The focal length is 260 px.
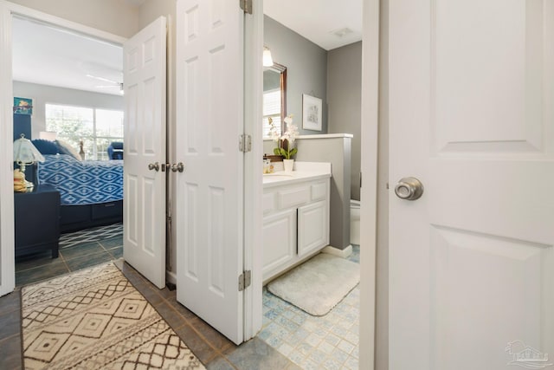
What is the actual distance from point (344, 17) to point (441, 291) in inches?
120

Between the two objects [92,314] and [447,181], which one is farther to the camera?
[92,314]

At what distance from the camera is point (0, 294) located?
1874 mm

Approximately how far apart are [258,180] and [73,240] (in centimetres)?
296

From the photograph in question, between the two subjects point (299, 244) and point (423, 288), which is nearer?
point (423, 288)

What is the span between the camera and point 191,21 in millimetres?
1619

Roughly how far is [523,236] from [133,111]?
8.53ft

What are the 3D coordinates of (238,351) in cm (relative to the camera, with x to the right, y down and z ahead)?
(-20, 87, 137)

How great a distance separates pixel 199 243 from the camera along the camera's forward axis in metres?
1.62

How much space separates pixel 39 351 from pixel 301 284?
5.28ft

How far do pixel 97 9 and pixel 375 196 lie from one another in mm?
2756

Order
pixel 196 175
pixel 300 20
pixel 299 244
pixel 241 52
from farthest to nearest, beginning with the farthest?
pixel 300 20 → pixel 299 244 → pixel 196 175 → pixel 241 52

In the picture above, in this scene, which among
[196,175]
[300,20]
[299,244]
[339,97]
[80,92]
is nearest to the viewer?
[196,175]

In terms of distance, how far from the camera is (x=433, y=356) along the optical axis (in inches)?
29.5

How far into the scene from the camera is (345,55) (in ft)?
11.9

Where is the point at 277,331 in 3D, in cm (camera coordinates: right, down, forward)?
(0, 86, 153)

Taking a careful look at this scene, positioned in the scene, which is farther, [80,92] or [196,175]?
[80,92]

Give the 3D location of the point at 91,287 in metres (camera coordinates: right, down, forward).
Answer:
(-1.46, 0.80, 2.04)

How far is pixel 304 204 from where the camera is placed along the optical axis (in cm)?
231

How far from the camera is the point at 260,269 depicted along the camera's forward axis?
152 cm

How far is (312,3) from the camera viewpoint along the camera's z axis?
2.62m

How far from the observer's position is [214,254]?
1528mm

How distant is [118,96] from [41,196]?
5987 mm
